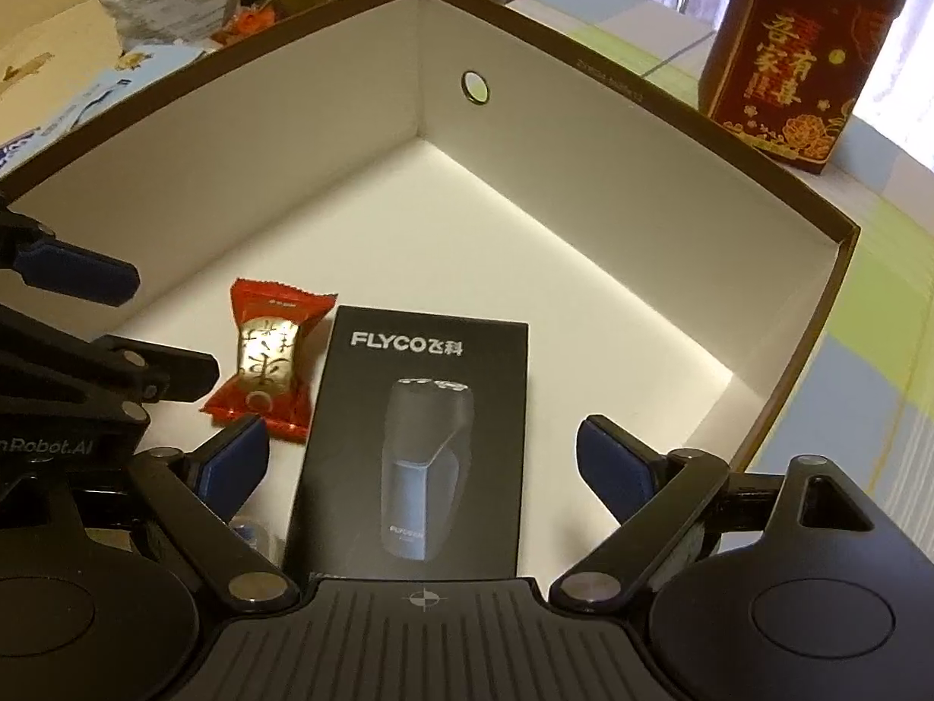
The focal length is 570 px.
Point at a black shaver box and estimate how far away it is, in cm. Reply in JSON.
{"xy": [418, 445], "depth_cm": 16.3}
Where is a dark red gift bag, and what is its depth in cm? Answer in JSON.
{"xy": [796, 65], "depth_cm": 27.1}
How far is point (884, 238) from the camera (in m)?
0.286
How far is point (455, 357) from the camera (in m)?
0.181
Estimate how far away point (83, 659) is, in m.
0.039
